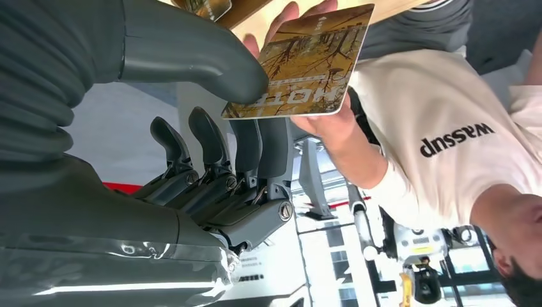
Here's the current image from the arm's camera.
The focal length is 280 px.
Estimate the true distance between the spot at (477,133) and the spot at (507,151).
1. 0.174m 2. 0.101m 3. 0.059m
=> 3
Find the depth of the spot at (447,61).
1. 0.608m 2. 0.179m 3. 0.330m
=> 1
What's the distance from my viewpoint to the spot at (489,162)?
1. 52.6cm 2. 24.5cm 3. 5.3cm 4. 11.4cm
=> 1
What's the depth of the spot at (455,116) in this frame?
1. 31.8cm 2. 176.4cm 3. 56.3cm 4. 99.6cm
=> 3
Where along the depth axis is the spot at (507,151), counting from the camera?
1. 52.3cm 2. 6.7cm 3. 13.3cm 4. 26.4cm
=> 1
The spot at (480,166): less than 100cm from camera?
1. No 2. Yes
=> 2
